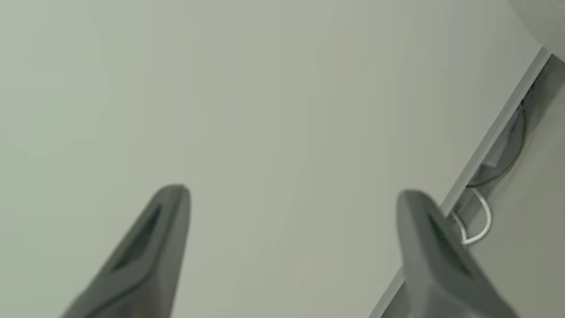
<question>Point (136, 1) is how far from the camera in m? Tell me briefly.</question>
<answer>Approximately 0.683 m.</answer>
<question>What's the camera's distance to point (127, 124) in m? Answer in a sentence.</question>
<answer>The depth is 0.748 m.</answer>
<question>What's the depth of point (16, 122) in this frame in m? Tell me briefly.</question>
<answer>Roughly 0.737 m.</answer>
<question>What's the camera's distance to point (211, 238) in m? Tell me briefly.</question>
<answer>0.833 m from the camera.</answer>
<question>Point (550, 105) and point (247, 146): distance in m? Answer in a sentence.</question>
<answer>I'd say 0.472 m.</answer>
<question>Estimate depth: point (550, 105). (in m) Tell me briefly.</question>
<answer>Around 0.793 m.</answer>
